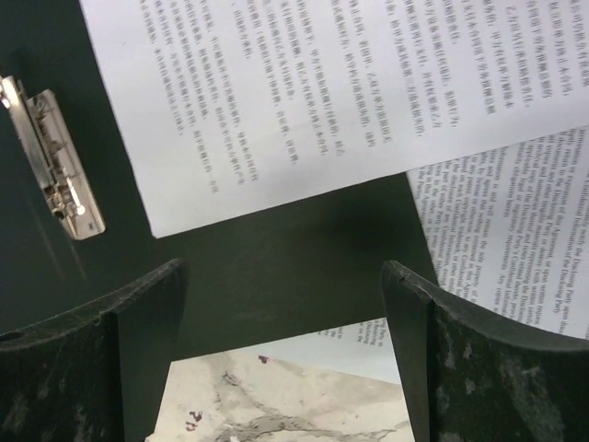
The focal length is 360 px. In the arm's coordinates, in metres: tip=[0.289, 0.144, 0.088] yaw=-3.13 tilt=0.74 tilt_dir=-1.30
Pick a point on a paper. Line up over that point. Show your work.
Paper: pixel (254, 105)
Spot straight below the gripper: (316, 237)
Gap right in the image ≈ -0.034 m
Gap up in the image ≈ 0.078 m
Image right, in the arm's axes = (cos(yaw), sin(yaw)) = (cos(-3.13), sin(-3.13)) = (-1.000, -0.012)
Image up, in the arm's axes = (-sin(yaw), cos(yaw)) = (0.012, -1.000)
Move = gap right * image right + gap up * image up = -0.034 * (-1.000, -0.012) + 0.078 * (0.012, -1.000) = (0.035, -0.078) m
New position = tip + move = (0.289, 0.144) + (0.035, -0.078) = (0.324, 0.066) m
Distance to move = sqrt(0.035^2 + (-0.078)^2) = 0.085 m
Lined up already (within 0.02 m)? 0.085 >= 0.02, so no
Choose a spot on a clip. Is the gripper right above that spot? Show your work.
Clip: pixel (38, 120)
Spot straight below the gripper: (316, 237)
Gap right in the image ≈ -0.187 m
Gap up in the image ≈ 0.078 m
Image right, in the arm's axes = (cos(yaw), sin(yaw)) = (cos(-3.13), sin(-3.13)) = (-1.000, -0.012)
Image up, in the arm's axes = (-sin(yaw), cos(yaw)) = (0.012, -1.000)
Move = gap right * image right + gap up * image up = -0.187 * (-1.000, -0.012) + 0.078 * (0.012, -1.000) = (0.188, -0.076) m
New position = tip + move = (0.289, 0.144) + (0.188, -0.076) = (0.477, 0.068) m
Distance to move = sqrt(0.188^2 + (-0.076)^2) = 0.203 m
Lined up (within 0.02 m)? 0.203 >= 0.02, so no
